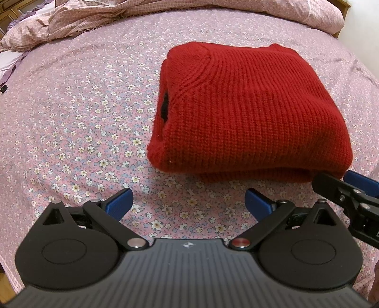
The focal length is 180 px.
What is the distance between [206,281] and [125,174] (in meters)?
0.166

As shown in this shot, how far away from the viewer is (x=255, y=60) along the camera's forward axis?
0.548 ft

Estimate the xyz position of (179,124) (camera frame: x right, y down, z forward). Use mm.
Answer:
(-7, -16, 119)

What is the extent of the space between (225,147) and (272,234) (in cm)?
6.8

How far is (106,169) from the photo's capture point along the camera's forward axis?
0.190 metres

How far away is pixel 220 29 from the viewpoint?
0.394 m

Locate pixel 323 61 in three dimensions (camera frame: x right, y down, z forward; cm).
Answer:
(36.9, -23.9, 33.7)

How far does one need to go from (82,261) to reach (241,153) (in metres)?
0.113

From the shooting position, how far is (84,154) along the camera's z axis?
0.657 feet

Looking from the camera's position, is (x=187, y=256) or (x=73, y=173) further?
(x=73, y=173)

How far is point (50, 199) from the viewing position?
164 millimetres

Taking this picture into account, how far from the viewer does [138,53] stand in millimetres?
325

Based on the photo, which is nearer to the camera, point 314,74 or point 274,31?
point 314,74

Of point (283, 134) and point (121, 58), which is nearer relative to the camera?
point (283, 134)

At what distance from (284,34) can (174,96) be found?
20.85 inches

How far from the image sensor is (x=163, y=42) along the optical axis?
0.353m

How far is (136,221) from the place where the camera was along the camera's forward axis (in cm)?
16.3
